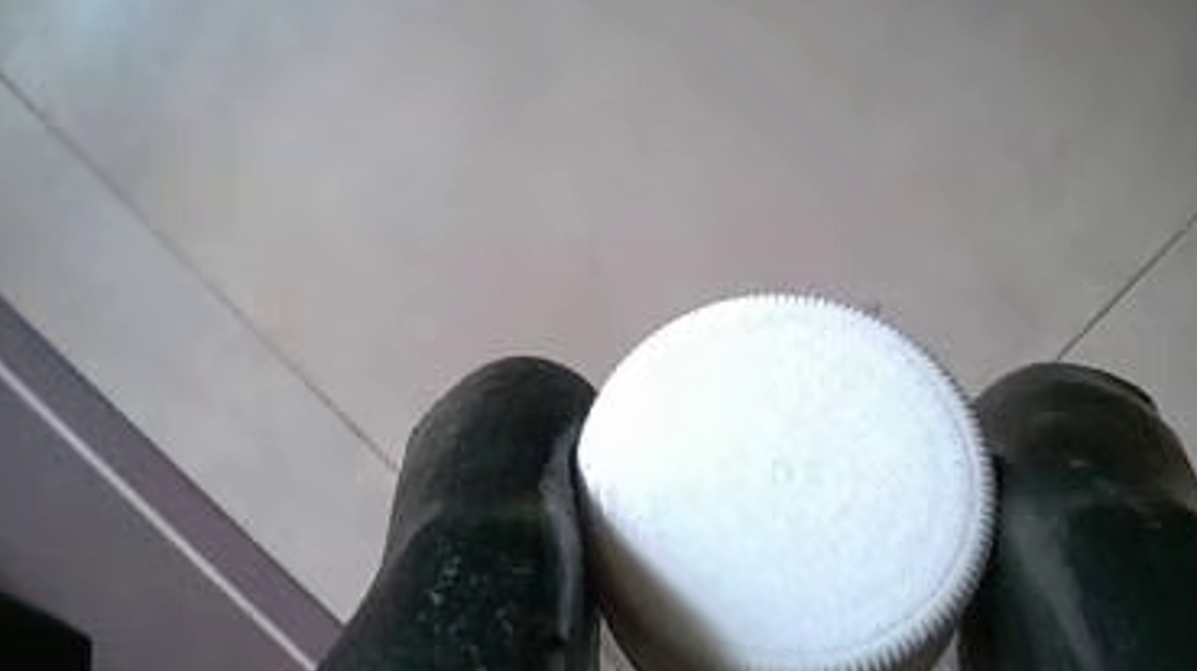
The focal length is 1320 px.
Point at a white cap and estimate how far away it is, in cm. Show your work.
Location: (786, 474)
Endpoints: (588, 515), (991, 515)
Size in the image = 991 - 588 = 403 px
Real size: about 2.5 cm
Distance from the camera = focal length * real size / size in the image = 1320 * 2.5 / 403 = 8.2 cm
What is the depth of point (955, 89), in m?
0.63
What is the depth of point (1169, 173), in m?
0.62
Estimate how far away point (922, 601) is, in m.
0.08
